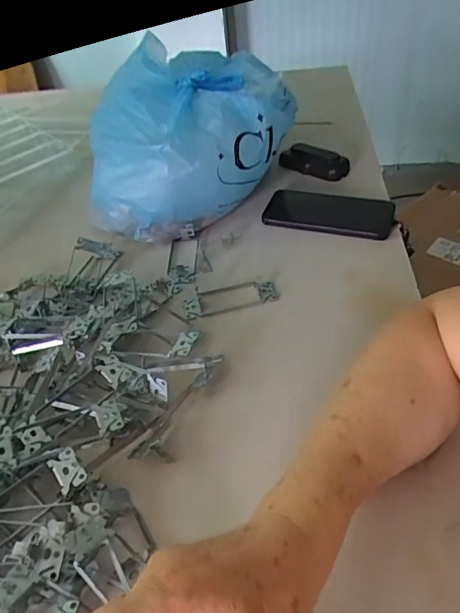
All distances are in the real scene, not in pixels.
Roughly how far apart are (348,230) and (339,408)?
0.33 m

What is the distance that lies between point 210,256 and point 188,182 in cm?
9.4

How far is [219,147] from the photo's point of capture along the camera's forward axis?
1.819ft

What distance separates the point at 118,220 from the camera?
2.016ft

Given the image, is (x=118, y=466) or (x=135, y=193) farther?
(x=135, y=193)

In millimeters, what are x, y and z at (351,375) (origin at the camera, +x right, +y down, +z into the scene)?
(92, 52, 354)

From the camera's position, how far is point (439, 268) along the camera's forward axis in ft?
3.54

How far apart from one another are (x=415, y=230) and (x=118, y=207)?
79.6cm

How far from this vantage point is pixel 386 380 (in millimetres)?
340

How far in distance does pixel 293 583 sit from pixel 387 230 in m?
0.46

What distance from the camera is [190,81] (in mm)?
625

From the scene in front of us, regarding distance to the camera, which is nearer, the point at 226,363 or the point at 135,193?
the point at 226,363

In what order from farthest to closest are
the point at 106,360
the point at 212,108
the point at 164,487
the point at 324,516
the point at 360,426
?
the point at 212,108 → the point at 106,360 → the point at 164,487 → the point at 360,426 → the point at 324,516

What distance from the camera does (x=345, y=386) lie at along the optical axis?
1.144 ft

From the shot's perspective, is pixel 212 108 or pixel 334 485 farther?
pixel 212 108

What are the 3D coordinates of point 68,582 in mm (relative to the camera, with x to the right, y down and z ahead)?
(-112, 191, 325)

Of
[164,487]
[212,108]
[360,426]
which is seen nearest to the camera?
[360,426]

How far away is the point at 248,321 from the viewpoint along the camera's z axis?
1.689 feet

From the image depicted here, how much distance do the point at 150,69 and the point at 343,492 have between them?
58.6 centimetres

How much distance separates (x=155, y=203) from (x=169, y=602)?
459mm

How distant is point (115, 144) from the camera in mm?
600

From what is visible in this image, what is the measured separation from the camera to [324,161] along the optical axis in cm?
71.1

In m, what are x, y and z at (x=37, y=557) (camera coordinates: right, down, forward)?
(-0.133, 0.174, 0.326)
